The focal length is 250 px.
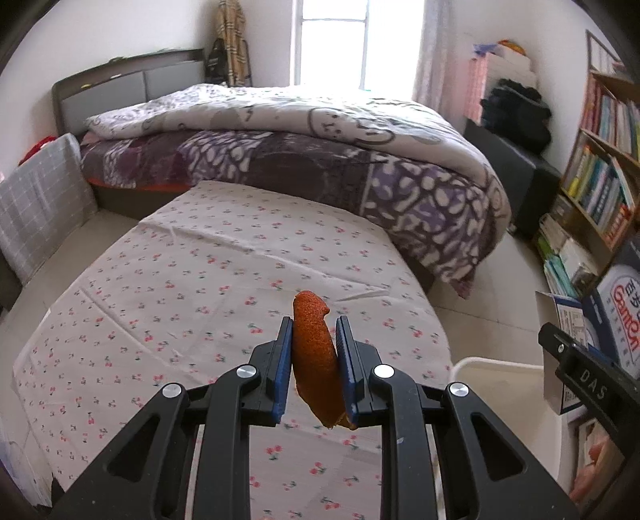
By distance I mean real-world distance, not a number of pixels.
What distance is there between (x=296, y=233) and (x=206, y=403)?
0.346 metres

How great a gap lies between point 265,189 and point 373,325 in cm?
37.0

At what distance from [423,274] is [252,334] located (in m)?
0.461

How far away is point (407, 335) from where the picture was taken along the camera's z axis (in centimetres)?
27.5

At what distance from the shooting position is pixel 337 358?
0.325 feet

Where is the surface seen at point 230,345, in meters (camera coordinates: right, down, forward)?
(-0.097, 0.092, 0.260)

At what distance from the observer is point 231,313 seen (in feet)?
0.948

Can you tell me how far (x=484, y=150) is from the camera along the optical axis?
126.5 cm

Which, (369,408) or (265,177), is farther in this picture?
(265,177)

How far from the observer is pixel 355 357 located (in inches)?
3.33

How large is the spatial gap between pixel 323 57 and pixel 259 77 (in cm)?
70.8

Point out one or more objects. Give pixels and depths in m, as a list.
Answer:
- counter (180, 288): 0.310 m

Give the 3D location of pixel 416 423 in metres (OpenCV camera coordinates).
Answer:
(0.027, 0.042, 0.052)

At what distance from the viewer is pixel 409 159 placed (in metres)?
0.466

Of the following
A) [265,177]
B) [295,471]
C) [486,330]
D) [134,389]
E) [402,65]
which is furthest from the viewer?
[402,65]

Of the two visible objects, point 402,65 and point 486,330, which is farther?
point 402,65

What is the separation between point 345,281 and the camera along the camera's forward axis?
33.2 centimetres

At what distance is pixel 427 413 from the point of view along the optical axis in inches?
2.42
